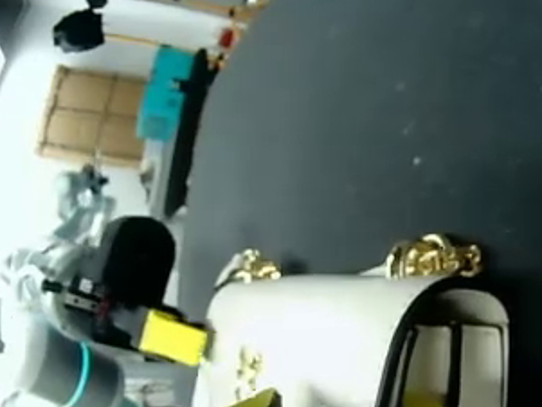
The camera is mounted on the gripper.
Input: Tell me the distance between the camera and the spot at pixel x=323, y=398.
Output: roughly 112mm
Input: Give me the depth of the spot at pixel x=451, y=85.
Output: roughly 150mm
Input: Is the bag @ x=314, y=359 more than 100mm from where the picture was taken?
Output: yes
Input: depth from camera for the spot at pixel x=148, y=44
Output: roughly 3077mm
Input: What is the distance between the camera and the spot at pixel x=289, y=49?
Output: roughly 373mm
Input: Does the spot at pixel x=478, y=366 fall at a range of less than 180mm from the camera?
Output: yes
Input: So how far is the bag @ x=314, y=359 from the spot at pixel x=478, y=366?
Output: roughly 57mm
